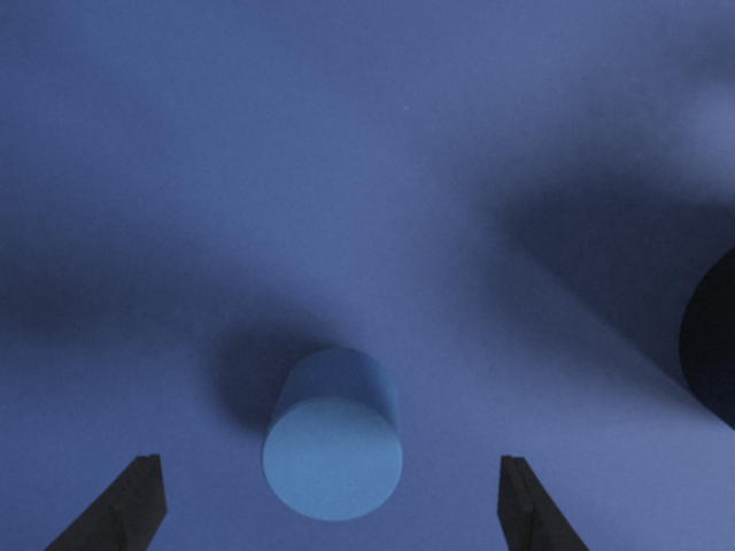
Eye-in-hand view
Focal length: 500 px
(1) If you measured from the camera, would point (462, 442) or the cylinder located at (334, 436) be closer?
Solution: The cylinder located at (334, 436).
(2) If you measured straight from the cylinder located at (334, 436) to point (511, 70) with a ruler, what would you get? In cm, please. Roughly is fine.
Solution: 11 cm.
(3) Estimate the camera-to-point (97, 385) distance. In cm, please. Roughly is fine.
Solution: 17 cm.
